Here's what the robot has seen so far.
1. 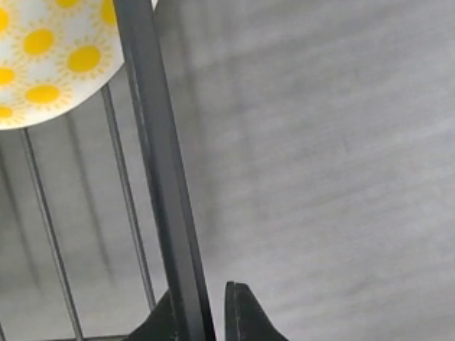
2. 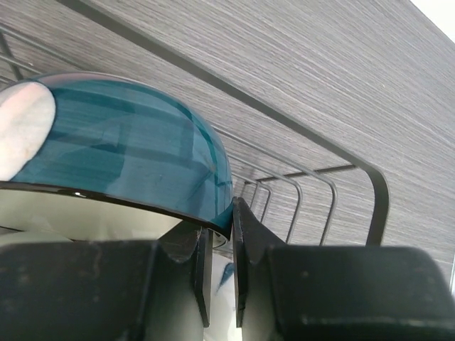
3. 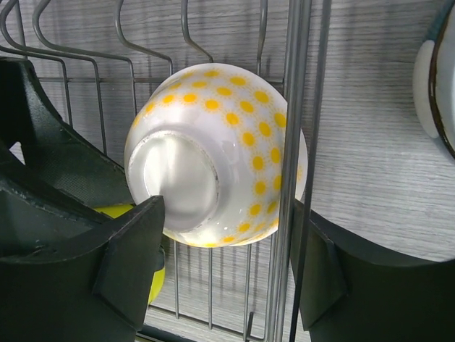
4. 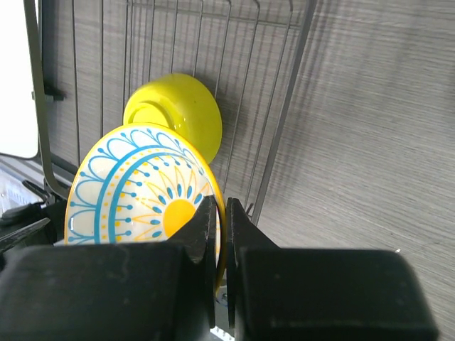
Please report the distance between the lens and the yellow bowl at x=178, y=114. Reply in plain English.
I'd say 25.9 centimeters.
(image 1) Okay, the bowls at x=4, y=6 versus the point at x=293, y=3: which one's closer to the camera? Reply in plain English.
The closer one is the bowls at x=4, y=6.
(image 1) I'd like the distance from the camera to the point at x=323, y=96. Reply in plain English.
20.5 centimeters, roughly.
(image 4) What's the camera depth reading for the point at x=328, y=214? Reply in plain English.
I'd estimate 28.8 centimeters.
